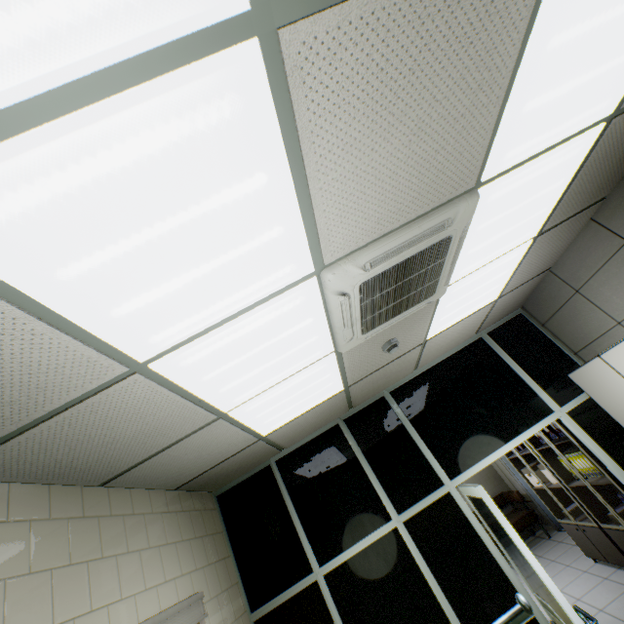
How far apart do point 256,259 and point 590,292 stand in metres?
3.85

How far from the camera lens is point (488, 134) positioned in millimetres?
1456

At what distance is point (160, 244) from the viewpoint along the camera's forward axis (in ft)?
3.52

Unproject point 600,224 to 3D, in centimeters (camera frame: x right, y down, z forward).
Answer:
(274, -83, 297)

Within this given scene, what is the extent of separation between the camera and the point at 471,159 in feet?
5.02

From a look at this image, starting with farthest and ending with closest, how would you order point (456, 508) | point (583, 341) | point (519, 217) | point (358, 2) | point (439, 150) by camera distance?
point (583, 341), point (456, 508), point (519, 217), point (439, 150), point (358, 2)

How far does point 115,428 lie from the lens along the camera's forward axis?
1777 mm

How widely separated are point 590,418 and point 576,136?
335 centimetres

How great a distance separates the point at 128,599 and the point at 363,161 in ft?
9.55

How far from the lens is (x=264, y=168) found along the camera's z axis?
41.4 inches

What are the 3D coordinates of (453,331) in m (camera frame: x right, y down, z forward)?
(1.67, 0.22, 3.66)

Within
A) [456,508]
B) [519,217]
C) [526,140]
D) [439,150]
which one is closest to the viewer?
[439,150]

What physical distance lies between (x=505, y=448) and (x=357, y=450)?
1.69 meters

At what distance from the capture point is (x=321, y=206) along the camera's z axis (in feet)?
4.24

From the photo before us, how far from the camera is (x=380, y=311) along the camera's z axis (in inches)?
84.5

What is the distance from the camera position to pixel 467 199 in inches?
67.2

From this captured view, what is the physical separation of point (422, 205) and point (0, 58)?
5.09ft

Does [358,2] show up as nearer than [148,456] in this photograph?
Yes

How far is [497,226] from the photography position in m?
2.21

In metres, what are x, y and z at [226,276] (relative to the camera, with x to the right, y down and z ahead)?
(-0.36, -0.15, 1.33)

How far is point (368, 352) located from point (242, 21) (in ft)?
7.94

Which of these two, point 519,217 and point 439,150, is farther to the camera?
point 519,217

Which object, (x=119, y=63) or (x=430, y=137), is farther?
(x=430, y=137)
